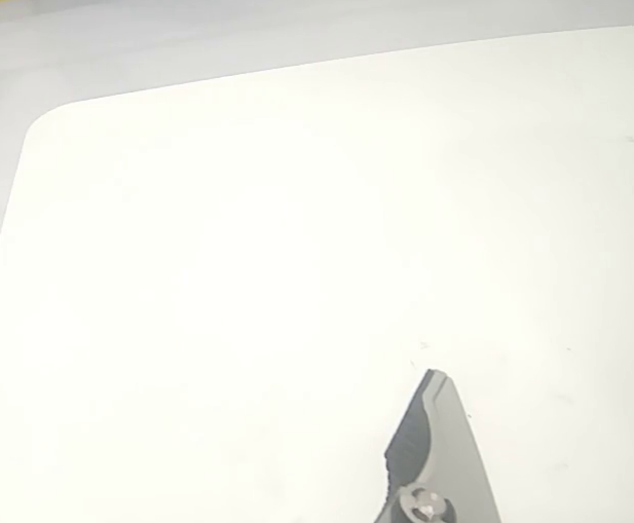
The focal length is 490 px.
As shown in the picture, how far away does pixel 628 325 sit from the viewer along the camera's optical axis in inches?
13.92

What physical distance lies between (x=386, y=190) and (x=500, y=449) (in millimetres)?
222

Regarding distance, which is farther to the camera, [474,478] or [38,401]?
[38,401]

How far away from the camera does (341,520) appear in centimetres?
24.6

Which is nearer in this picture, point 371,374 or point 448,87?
point 371,374

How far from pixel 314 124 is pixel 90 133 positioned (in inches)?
8.70

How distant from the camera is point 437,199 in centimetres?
43.1

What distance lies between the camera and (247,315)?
338mm

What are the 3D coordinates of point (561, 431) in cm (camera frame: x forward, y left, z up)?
(29.6, -13.1, -9.2)

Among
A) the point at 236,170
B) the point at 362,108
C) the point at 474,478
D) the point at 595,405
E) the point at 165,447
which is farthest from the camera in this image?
the point at 362,108

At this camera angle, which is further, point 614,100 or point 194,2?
point 194,2

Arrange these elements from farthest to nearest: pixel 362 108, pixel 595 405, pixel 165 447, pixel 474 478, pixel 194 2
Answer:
pixel 194 2, pixel 362 108, pixel 595 405, pixel 165 447, pixel 474 478

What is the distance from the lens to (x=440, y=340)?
334 mm

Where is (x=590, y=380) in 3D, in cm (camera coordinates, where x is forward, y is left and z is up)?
(32.1, -15.4, -7.0)

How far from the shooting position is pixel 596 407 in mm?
309

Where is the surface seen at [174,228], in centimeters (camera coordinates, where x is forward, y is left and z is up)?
(39.4, 11.2, 2.9)

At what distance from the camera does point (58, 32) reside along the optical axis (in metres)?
2.161

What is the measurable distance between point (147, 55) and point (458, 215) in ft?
6.295

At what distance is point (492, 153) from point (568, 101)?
10.5 cm

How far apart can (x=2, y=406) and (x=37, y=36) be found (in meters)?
2.429

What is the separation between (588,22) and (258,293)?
218.2cm

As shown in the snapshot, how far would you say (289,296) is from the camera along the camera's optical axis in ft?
1.154

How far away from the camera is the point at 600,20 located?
2.132 metres
